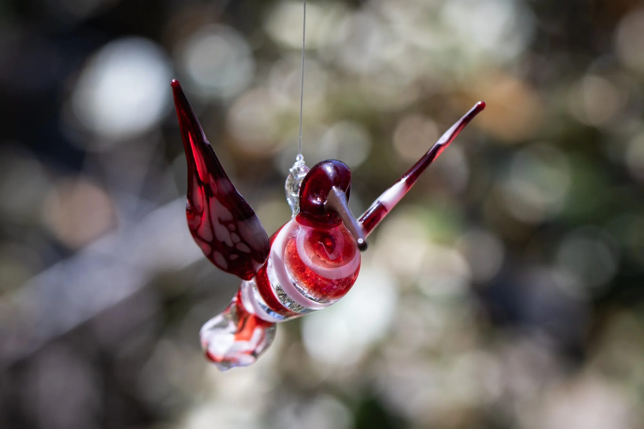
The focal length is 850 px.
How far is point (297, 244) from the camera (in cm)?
20.6
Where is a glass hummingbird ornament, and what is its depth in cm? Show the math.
Pixel: (290, 250)
Edges: (200, 333), (483, 104)
Span in pixels = √((483 − 200)² + (333 − 104)²) = 364 px
Actual span ≈ 8.8 cm
Distance = focal length × actual span ÷ span in pixels = 850 × 8.8 ÷ 364 = 20.5 cm
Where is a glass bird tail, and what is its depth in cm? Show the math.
Pixel: (235, 336)
Edges: (203, 351), (274, 323)
Span in pixels = √((274 − 203)² + (351 − 323)²) = 76 px
Actual span ≈ 2.1 cm
Distance = focal length × actual span ÷ span in pixels = 850 × 2.1 ÷ 76 = 23.5 cm
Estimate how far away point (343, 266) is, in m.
0.203
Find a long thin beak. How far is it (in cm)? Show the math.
Pixel: (345, 216)
Edges: (331, 188), (365, 249)
Span in pixels = √((365 − 331)² + (249 − 188)²) = 70 px
Actual span ≈ 1.6 cm
Distance = focal length × actual span ÷ span in pixels = 850 × 1.6 ÷ 70 = 19.4 cm
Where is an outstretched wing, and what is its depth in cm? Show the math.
Pixel: (218, 203)
Edges: (172, 82), (249, 279)
Span in pixels = √((249 − 172)² + (279 − 82)²) = 212 px
Actual span ≈ 5.1 cm
Distance = focal length × actual span ÷ span in pixels = 850 × 5.1 ÷ 212 = 20.4 cm
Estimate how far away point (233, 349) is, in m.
0.231
